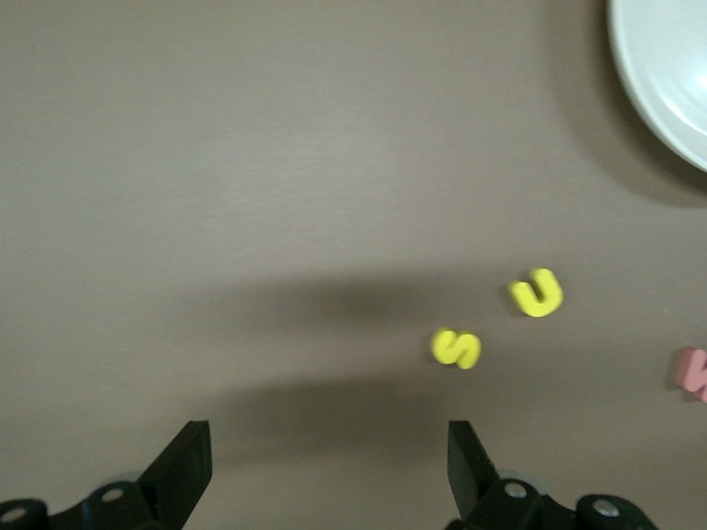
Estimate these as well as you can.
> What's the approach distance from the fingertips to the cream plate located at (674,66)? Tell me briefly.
81 mm.
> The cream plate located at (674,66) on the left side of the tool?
nope
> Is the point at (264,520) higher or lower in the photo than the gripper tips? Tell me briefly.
In the photo, the point at (264,520) appears lower than the gripper tips.
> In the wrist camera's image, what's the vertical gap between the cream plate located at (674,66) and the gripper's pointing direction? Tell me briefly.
Estimate: 166 mm up.
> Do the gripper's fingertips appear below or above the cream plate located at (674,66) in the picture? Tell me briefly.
In the picture, the gripper's fingertips are below the cream plate located at (674,66).
